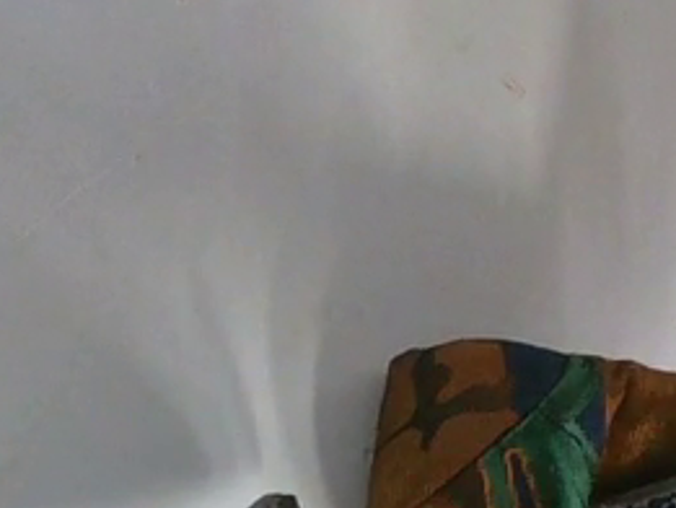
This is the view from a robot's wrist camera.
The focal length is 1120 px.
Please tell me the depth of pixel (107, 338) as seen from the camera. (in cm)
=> 14.9 centimetres.
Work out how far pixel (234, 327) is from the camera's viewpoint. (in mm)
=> 159 millimetres.
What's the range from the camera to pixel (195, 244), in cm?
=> 15.7 centimetres.
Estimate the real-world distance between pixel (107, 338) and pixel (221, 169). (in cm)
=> 2.9 centimetres.
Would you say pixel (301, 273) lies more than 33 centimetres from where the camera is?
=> No.
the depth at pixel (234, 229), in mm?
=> 160 millimetres.
